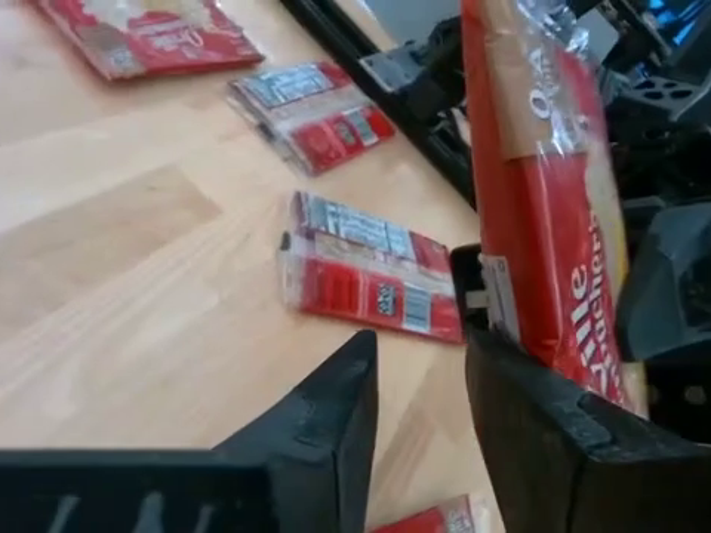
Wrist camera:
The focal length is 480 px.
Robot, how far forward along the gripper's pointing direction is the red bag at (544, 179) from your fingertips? 6 mm in the pointing direction.
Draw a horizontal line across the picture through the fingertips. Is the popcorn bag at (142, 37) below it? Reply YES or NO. NO.
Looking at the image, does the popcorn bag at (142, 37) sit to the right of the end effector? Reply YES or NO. NO
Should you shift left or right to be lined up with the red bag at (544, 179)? Right.
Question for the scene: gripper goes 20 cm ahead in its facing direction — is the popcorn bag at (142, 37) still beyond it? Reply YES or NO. YES
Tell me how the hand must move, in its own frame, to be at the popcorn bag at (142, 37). You'd move 184 mm to the left, 97 mm up and 288 mm forward.
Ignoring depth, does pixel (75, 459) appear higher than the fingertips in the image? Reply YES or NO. NO.
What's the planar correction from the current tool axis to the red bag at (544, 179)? In the gripper frame, pointing the fingers straight at the red bag at (544, 179) calls for a shift of 25 mm to the right and 39 mm up.
